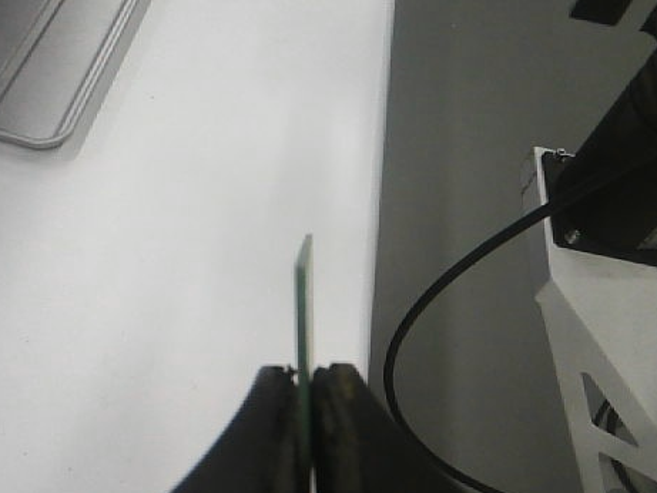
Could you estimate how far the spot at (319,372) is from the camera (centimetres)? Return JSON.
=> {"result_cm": 12.1}
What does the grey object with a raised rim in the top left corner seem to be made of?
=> Metal
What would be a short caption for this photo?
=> Gripper holding a thin green-sided piece
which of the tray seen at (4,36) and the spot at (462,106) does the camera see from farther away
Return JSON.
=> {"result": "spot at (462,106)"}
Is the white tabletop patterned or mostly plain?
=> Mostly plain, with tiny specks
